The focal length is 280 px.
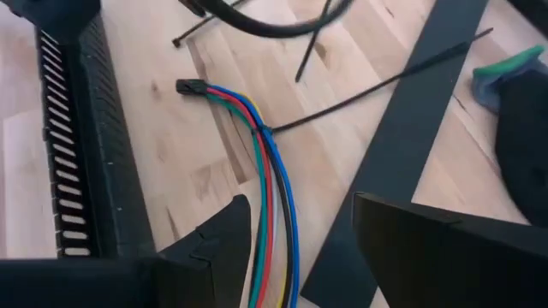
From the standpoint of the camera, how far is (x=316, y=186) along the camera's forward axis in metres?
0.253

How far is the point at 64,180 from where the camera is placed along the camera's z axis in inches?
9.34

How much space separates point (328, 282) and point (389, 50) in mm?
246

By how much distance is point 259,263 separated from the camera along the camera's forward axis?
0.752ft

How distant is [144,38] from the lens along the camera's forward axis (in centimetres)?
33.6

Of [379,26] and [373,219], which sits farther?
[379,26]

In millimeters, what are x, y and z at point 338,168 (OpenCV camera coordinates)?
(60, 12, 258)

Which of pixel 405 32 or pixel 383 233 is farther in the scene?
pixel 405 32

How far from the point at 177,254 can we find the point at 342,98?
254mm

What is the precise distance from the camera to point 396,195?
0.778 feet

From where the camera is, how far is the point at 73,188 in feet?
0.807

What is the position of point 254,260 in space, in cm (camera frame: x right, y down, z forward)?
(-1.7, 8.9, 23.3)

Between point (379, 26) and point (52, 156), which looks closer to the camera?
point (52, 156)

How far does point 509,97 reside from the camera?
0.253 metres

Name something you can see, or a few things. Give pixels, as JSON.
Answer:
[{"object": "cables", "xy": [272, 183]}, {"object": "thin black zip tie", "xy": [385, 85]}]

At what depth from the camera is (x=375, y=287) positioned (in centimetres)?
21.3

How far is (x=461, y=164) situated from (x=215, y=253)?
26.2cm

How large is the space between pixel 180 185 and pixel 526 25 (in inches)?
15.81
